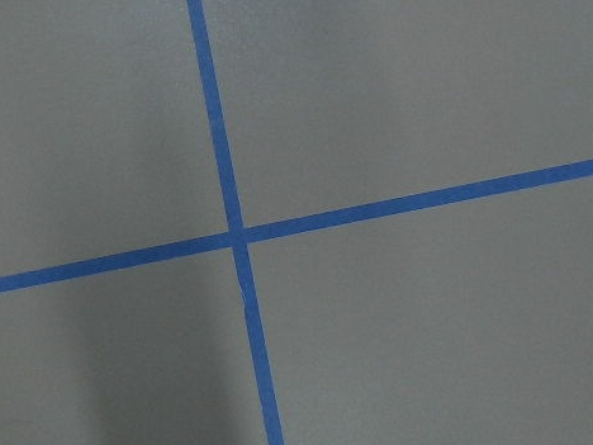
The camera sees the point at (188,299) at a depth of 38 cm.
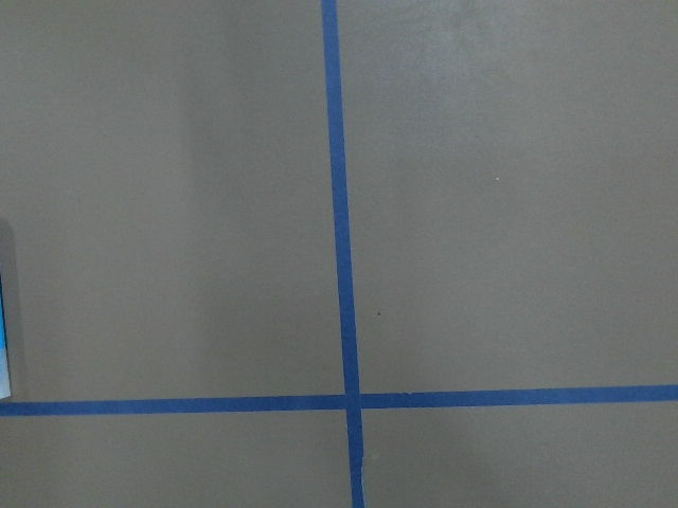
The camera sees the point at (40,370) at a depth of 35 cm.
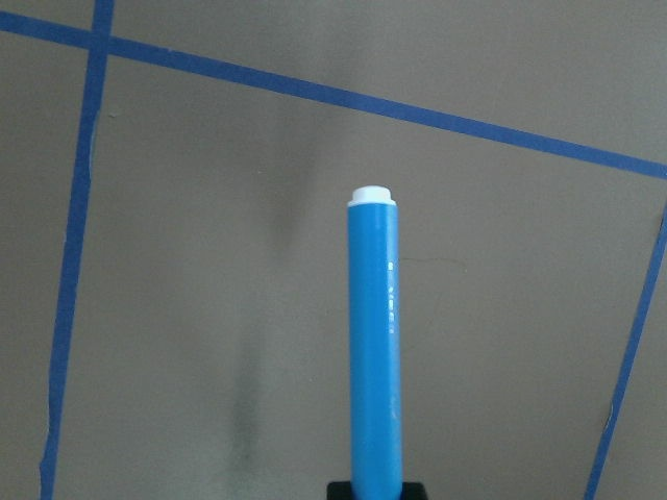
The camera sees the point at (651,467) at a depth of 40 cm.
